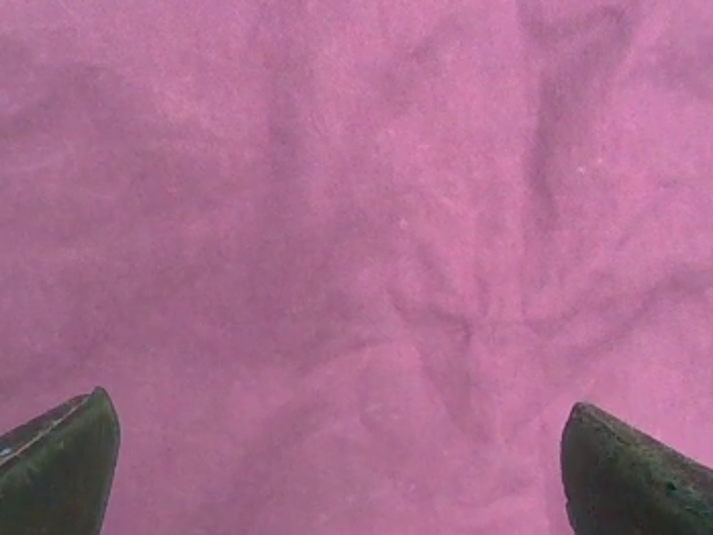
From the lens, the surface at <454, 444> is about 22.6 centimeters away.
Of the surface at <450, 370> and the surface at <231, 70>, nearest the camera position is the surface at <231, 70>.
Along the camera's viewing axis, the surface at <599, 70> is 20.3 centimeters out.
